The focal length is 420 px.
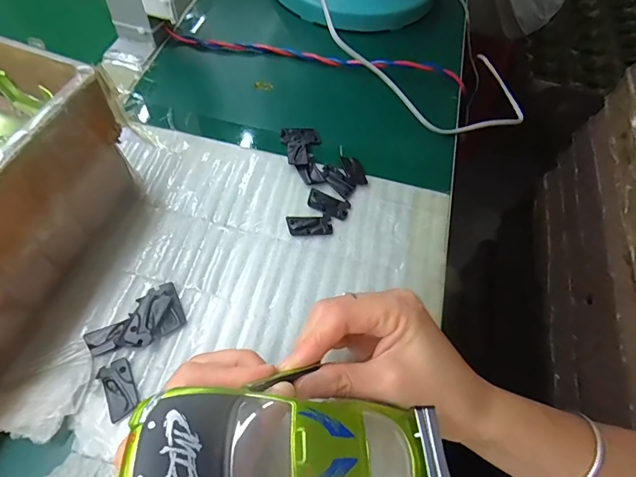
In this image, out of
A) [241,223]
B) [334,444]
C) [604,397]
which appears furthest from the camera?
[604,397]

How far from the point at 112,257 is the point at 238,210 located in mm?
94

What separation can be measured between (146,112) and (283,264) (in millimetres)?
194

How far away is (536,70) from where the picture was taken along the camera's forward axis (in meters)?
1.28

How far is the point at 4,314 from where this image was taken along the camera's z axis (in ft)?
0.79

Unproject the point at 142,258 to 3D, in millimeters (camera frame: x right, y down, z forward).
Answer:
(-123, 14, 291)

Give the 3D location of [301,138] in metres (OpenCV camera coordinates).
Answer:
(-0.014, -0.087, 0.363)

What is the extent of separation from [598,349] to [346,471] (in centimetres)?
57.1

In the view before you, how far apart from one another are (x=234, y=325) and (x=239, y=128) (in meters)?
0.19

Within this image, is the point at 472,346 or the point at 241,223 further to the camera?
the point at 472,346

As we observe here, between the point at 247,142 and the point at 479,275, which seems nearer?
the point at 247,142

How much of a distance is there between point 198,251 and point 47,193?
3.88 inches

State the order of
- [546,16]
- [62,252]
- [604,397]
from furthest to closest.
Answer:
[546,16]
[604,397]
[62,252]

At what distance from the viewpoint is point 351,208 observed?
0.33 m

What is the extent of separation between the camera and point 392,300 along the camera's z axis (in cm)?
21.3

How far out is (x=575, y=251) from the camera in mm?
696

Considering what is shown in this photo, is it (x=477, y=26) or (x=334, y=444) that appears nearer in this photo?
(x=334, y=444)

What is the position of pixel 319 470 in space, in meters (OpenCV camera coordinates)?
(0.001, 0.087, 0.157)

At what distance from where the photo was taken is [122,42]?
0.41m

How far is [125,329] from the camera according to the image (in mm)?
261

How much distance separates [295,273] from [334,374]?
0.355 ft

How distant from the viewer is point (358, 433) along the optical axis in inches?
6.68

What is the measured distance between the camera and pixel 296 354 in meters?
0.20
